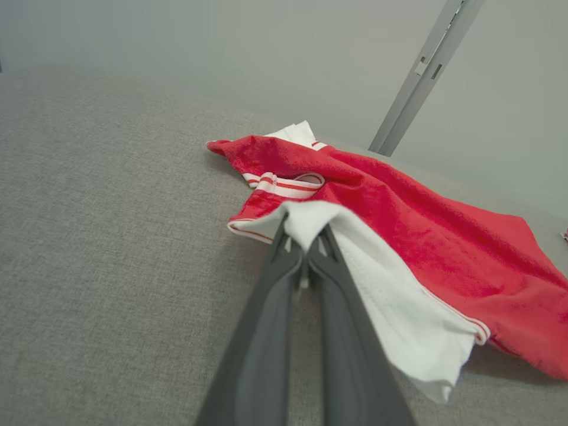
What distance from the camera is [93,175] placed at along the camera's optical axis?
0.232 metres

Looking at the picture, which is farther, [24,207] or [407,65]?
[407,65]

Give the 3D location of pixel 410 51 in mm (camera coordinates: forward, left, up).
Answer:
(626, -286, 364)

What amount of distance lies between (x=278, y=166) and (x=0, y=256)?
0.674 feet

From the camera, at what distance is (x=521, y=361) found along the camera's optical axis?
0.741 ft

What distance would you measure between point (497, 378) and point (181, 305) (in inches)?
9.25

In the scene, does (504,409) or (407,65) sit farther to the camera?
(407,65)

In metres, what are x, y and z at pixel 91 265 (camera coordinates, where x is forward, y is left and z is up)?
(0.181, 0.119, -0.033)

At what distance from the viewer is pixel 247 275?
0.208 m

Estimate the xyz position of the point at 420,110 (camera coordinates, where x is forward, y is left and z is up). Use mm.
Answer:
(710, -347, 260)

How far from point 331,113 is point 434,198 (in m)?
0.470

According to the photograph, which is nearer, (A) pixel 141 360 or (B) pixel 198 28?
(A) pixel 141 360

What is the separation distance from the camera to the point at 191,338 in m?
0.170

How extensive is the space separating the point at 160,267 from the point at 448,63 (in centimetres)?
74.7

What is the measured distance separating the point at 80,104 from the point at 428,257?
15.24 inches

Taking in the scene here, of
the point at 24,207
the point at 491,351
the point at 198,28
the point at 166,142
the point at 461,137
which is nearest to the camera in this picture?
the point at 24,207

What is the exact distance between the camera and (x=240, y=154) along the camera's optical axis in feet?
0.894

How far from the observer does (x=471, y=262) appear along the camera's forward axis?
0.273 metres

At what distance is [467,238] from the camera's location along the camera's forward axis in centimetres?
31.5

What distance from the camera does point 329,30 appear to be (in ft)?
1.995

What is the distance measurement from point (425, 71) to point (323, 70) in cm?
23.8

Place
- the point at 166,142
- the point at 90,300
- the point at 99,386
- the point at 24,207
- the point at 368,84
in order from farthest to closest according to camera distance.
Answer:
the point at 368,84
the point at 166,142
the point at 24,207
the point at 90,300
the point at 99,386

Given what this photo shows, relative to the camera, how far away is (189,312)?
18.0 centimetres
